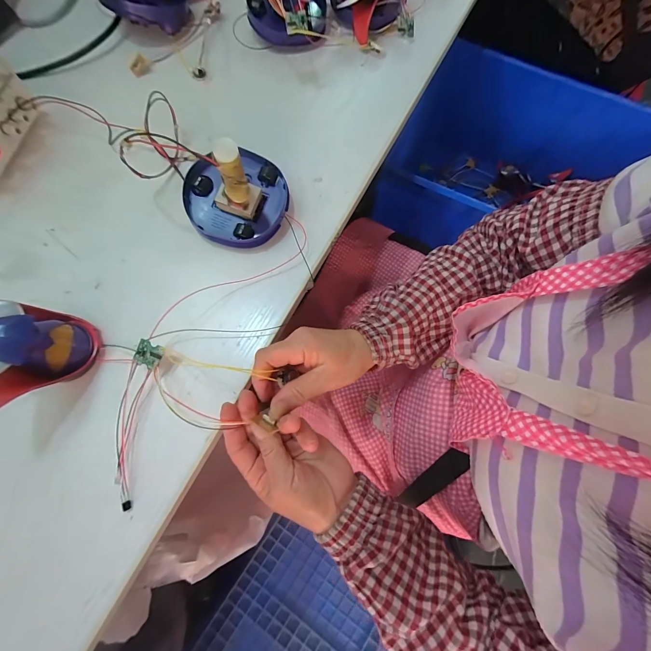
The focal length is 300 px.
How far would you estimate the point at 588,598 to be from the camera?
147 mm

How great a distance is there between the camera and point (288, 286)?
324 millimetres

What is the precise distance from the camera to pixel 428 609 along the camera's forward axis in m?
0.23

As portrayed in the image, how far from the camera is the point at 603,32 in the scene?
588 mm

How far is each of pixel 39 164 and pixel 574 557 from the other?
0.60m

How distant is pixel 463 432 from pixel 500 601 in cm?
15.3

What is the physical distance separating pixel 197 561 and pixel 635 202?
555mm

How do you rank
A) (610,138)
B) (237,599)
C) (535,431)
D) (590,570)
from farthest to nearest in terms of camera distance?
1. (610,138)
2. (237,599)
3. (535,431)
4. (590,570)

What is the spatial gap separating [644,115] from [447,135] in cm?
38.6

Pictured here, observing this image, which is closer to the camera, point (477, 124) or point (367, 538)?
point (367, 538)

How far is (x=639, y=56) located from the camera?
63.8cm

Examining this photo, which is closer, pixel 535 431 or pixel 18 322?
pixel 535 431

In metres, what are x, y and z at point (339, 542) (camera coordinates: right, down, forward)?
(0.012, 0.176, 0.240)

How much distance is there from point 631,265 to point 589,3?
2.353 ft

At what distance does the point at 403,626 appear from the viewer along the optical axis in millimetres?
220

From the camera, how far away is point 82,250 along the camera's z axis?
0.33 metres

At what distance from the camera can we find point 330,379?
0.860 ft

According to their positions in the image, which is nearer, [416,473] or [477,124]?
[416,473]

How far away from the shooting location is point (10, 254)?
1.048 feet

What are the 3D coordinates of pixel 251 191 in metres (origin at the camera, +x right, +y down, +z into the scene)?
(-0.079, -0.143, 0.317)

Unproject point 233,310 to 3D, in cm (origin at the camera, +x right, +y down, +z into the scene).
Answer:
(-9.8, -1.6, 31.6)

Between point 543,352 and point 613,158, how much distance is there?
0.79 metres

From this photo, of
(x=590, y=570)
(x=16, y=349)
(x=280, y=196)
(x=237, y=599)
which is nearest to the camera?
(x=590, y=570)
